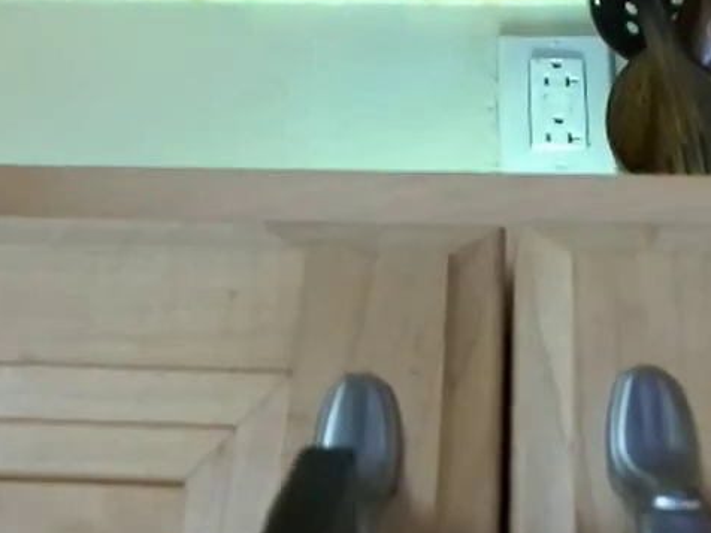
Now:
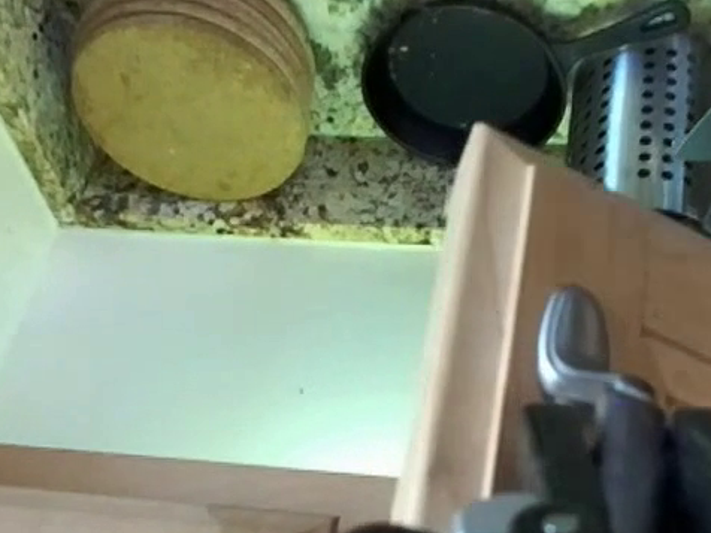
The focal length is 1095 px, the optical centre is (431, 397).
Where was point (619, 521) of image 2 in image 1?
moved
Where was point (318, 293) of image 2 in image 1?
[265, 61]
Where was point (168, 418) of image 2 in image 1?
hidden
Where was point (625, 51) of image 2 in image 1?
out of view
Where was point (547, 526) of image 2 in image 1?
on the gripper
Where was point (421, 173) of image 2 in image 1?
out of view
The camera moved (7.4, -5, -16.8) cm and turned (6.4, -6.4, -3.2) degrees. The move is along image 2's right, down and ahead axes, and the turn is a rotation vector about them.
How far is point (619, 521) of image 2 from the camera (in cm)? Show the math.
Match in image 1: it moved, so can't triangulate
Estimated depth ≈ 15.8 cm
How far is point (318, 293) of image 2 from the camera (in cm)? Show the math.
Match in image 1: (265, 61)
Lens distortion: small
Without the rotation = (265, 61) rotated by (-6.4, 6.4, 3.2) degrees = (406, 188)
Disparity in y = 188 - 293 = -105 px
Pixels from centre = 188 - 397 = -209 px
Depth = (focal length × move down - pixels from centre × move ahead) / disparity = (1095 × (-5) - (-209) × (-16.8)) / (-105) = (-5475 - 3511.2) / (-105) = -8986.2 / (-105) = 85.6 cm
